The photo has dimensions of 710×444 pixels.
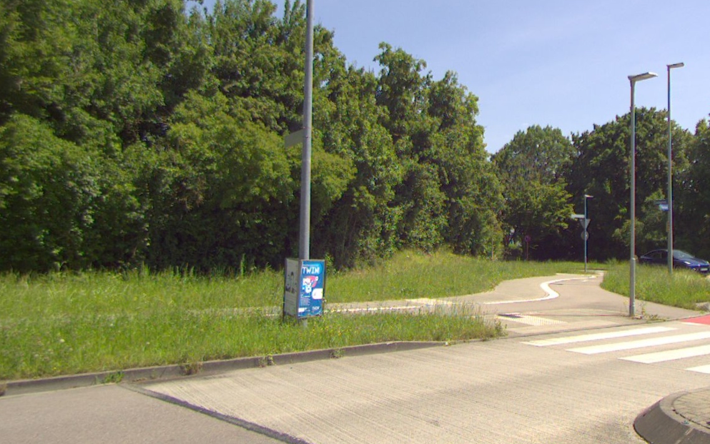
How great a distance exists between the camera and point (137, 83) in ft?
65.9

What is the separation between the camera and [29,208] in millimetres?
16723

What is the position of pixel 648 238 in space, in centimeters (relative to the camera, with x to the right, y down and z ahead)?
(3012, 165, 6037)

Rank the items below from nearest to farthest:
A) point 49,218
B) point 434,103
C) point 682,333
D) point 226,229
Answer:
1. point 682,333
2. point 49,218
3. point 226,229
4. point 434,103

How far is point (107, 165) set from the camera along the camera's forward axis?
1768 cm

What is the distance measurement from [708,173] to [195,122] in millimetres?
55157

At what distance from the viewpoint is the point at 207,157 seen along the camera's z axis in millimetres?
19104

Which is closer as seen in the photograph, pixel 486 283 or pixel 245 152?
pixel 245 152

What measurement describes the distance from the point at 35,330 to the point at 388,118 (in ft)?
65.5

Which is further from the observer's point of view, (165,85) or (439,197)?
(439,197)

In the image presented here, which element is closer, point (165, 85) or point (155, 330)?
point (155, 330)

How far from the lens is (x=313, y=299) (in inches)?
400

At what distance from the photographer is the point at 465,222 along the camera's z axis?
107 ft

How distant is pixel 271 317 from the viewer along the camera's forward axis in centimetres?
1040

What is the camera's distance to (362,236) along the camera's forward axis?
23.5 metres

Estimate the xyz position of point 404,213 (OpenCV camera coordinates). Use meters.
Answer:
(2.17, -0.35, 26.15)

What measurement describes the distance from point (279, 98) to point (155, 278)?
403 inches

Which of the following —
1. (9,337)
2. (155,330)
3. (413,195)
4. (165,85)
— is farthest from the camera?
(413,195)

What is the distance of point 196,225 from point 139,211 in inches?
61.9

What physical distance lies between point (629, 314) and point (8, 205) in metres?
15.1

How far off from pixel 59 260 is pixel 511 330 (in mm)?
12595

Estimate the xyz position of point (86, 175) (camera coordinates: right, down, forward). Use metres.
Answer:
(-6.88, -1.16, 16.75)

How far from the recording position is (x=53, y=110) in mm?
19291
